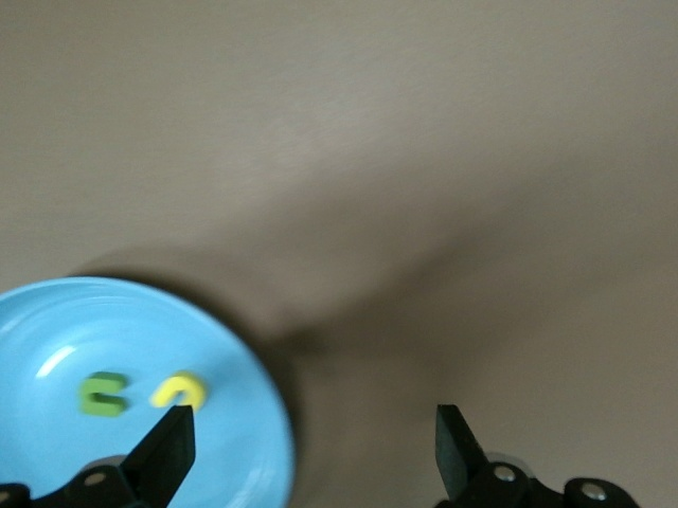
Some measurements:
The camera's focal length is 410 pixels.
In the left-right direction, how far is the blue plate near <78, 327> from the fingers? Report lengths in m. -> 0.133 m left.
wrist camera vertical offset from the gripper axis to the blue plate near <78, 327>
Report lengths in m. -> 0.020 m up.
